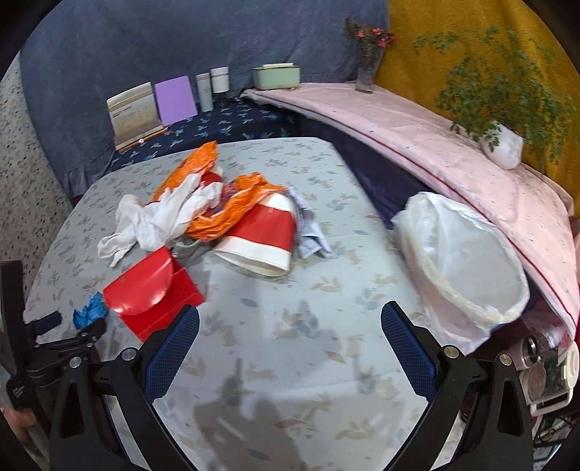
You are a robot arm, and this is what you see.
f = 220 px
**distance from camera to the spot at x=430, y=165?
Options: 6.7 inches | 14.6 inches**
14.6 inches

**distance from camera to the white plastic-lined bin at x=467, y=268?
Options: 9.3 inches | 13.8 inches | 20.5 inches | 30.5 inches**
13.8 inches

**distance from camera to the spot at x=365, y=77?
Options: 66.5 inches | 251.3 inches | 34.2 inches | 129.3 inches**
34.2 inches

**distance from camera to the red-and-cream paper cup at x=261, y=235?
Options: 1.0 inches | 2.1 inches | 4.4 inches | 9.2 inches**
9.2 inches

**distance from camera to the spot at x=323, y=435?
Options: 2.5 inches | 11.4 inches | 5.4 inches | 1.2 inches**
5.4 inches

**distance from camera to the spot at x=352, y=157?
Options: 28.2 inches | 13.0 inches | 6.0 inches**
28.2 inches

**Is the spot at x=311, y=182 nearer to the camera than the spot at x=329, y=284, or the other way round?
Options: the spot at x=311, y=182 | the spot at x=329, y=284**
the spot at x=329, y=284

